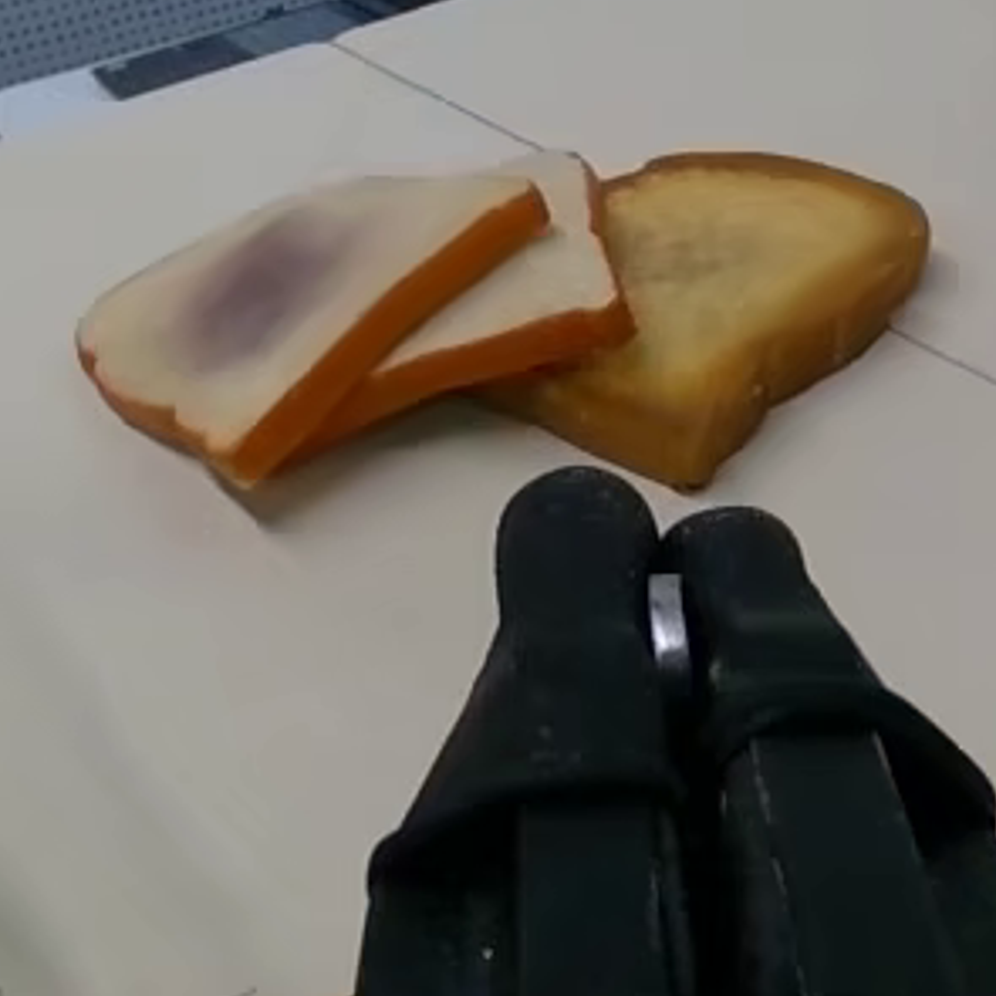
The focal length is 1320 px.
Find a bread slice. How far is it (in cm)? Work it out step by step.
Location: (231, 346)
Edge pixels: (139, 427), (416, 179)
Apparent size = √((416 - 139)² + (427 - 179)²) = 372 px
Actual size ≈ 10.2 cm
Depth = focal length · actual size / apparent size = 1320 · 10.2 / 372 = 36.2 cm
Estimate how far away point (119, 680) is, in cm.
28.2
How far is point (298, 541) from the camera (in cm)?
31.4
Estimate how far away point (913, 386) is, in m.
0.334
